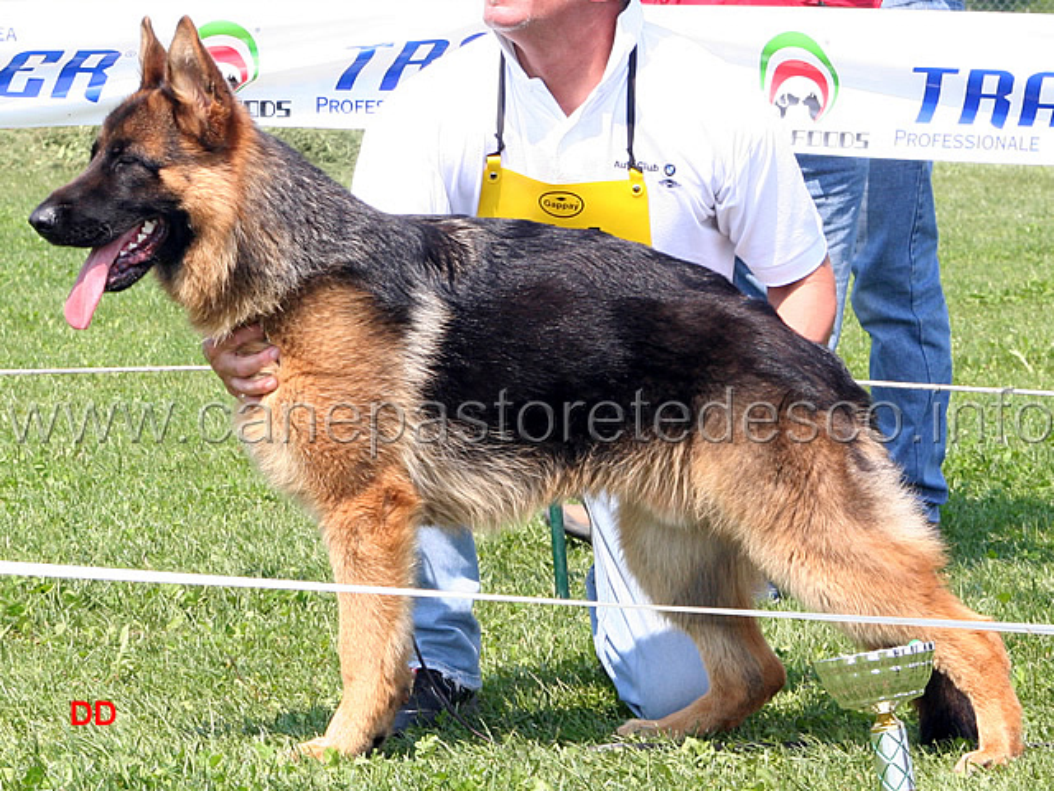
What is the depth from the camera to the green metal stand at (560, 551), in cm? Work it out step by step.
Edges: (554, 504), (564, 599)
Physical size across the view ≈ 33.2 cm
Apparent size = √((564 − 554)² + (599 − 504)²) = 96 px
Focal length ≈ 2470 px
Depth = focal length × physical size / apparent size = 2470 × 33.2 / 96 = 854.2 cm
